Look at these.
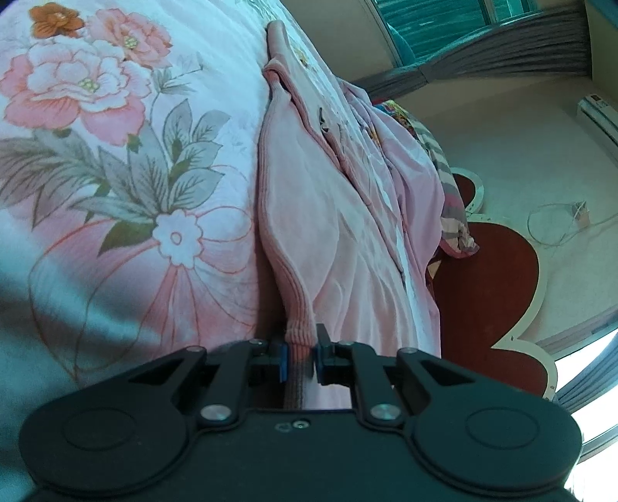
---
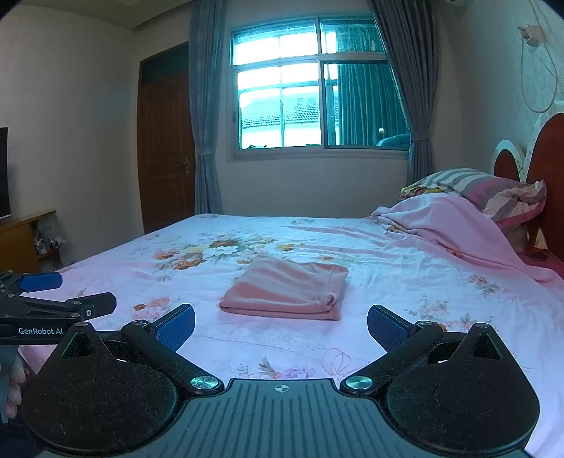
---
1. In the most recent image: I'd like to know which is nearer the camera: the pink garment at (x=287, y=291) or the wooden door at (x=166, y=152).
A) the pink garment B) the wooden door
A
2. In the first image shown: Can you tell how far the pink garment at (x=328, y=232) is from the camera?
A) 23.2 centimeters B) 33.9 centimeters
A
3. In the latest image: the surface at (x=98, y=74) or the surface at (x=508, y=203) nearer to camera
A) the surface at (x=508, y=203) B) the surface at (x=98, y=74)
A
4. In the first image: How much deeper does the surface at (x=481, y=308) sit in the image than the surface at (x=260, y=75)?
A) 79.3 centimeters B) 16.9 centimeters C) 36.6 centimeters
A
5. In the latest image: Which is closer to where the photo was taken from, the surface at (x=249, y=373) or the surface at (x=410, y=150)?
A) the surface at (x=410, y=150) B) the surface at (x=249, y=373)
B
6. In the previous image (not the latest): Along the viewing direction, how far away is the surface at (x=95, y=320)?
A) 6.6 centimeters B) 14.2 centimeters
A
